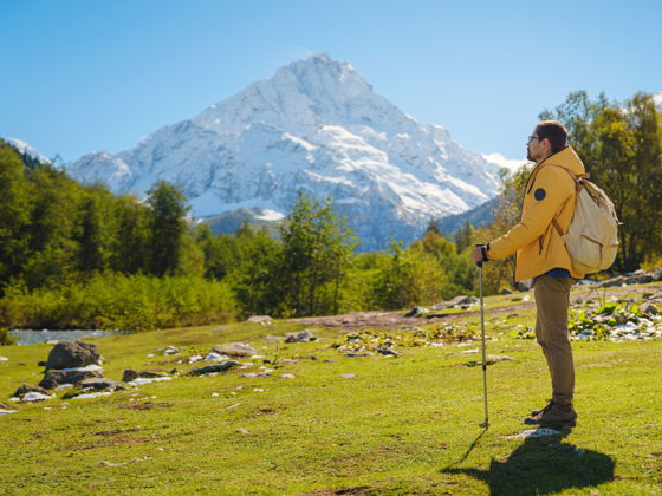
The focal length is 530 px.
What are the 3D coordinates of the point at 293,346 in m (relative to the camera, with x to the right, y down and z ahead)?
(-1.33, 3.54, 19.19)

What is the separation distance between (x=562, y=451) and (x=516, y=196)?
150 ft

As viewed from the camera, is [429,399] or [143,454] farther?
[429,399]

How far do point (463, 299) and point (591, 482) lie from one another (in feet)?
88.0

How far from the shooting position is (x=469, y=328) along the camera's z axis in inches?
711

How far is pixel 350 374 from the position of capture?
40.3 feet

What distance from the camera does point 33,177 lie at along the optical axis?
61028 millimetres

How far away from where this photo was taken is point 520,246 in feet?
21.2

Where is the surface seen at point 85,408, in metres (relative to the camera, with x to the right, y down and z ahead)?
(-4.90, 3.20, 10.80)

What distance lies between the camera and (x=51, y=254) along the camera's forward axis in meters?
52.7

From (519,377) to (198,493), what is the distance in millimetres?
6543

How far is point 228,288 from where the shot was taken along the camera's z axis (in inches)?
1777

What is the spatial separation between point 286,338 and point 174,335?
22.0 feet

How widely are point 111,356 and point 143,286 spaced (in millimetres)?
19555

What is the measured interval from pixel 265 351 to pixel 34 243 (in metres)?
46.1

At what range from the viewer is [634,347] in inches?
458

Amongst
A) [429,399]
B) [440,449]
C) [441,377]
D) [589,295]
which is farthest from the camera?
[589,295]

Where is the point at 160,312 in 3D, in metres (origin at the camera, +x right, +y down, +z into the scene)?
(-11.69, 4.42, 36.89)

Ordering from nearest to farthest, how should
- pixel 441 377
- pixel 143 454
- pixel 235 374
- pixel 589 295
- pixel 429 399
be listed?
pixel 143 454 → pixel 429 399 → pixel 441 377 → pixel 235 374 → pixel 589 295

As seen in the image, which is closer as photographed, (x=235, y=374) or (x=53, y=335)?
(x=235, y=374)

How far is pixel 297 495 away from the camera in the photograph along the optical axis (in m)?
5.07

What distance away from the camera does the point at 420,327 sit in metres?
21.2

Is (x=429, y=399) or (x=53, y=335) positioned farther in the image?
(x=53, y=335)
